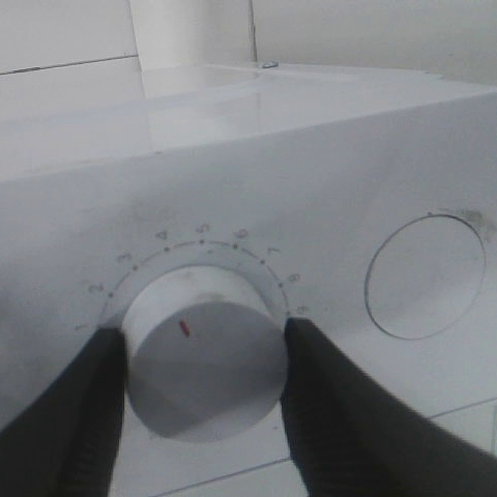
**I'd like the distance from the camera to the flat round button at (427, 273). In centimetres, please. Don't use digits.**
fourteen centimetres

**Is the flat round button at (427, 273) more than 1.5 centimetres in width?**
yes

